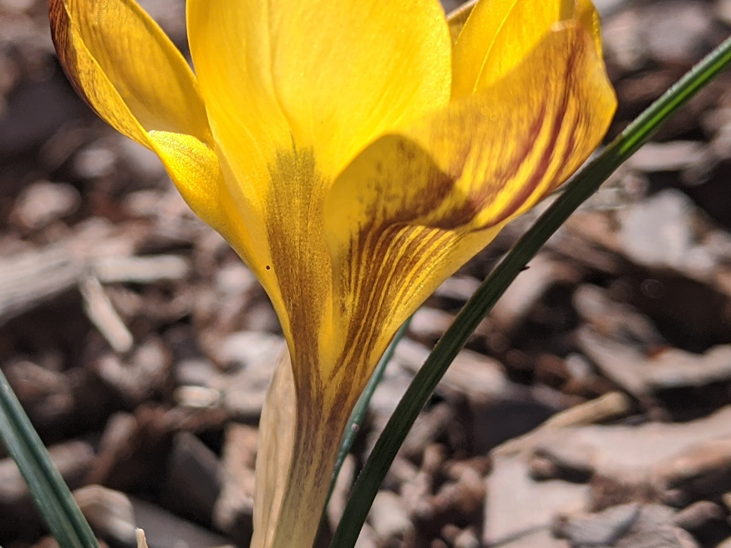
Operator: Is the crocus petal seen at <461, 180> in front of the flat gray stone seen at <151, 521>, as seen from the camera? Answer yes or no.
Robot: yes
Operator: Quick sanity check: the brown-streaked petal seen at <139, 83> more than 30 cm out from the camera? Answer yes or no.
Robot: no
Operator: What's the as-the-crow-flies distance from the brown-streaked petal seen at <139, 83> to the crocus petal seen at <461, 180>?
Robot: 3.4 cm
Operator: Let me know the depth of the green leaf seen at <10, 417>.
Robot: 17.2 cm
Operator: Quick one: point <191, 261> or point <72, 26>, which is farther out from the camera?
Robot: point <191, 261>
Operator: Can you tell how far point <86, 368> is from the camera?
Robot: 25.4 cm
